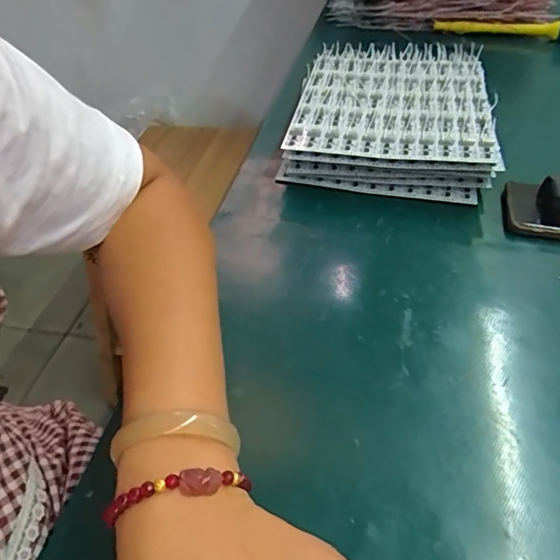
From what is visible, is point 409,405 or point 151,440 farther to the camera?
point 409,405

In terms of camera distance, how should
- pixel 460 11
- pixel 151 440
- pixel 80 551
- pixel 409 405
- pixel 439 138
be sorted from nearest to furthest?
pixel 151 440 < pixel 80 551 < pixel 409 405 < pixel 439 138 < pixel 460 11

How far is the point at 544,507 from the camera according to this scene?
275 millimetres

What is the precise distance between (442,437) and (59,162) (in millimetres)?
272

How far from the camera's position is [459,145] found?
1.520 ft

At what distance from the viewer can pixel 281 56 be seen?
4.451 feet

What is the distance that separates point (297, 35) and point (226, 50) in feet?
1.111

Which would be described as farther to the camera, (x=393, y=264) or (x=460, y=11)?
(x=460, y=11)

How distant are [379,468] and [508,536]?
0.073 meters

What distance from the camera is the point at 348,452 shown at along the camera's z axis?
0.969 ft

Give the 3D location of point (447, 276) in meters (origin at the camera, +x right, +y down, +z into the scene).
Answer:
(0.137, -0.003, 0.408)

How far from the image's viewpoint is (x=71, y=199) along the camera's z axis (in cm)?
28.3

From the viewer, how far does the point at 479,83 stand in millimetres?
546

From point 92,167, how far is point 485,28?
0.714m

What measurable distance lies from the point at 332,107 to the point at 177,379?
0.376 metres

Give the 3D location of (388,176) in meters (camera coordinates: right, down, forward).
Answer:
(0.105, -0.100, 0.479)

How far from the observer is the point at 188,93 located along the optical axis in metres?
1.670

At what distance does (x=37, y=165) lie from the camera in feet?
0.855

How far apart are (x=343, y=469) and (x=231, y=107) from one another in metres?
1.509

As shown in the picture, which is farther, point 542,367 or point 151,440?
point 542,367

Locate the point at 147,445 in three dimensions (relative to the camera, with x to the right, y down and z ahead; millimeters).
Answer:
(-59, 74, 222)

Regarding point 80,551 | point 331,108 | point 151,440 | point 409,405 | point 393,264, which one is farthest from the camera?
point 331,108

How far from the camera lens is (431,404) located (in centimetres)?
31.7
